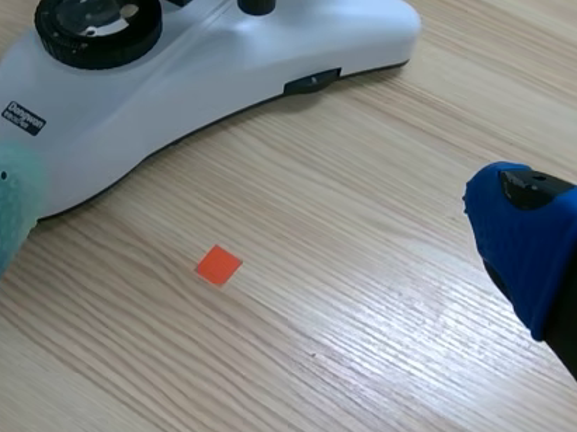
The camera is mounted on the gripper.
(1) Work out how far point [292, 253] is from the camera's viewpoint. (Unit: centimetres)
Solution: I'd say 31.9 centimetres.
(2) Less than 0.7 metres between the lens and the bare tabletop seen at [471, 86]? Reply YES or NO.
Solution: YES
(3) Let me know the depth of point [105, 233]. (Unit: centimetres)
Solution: 31.4 centimetres or so.
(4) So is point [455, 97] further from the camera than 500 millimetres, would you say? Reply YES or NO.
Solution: NO
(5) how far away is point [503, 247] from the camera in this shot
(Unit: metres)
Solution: Point [503, 247] sits about 0.105 metres away.
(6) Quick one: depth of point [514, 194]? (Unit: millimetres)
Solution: It's about 100 millimetres away.
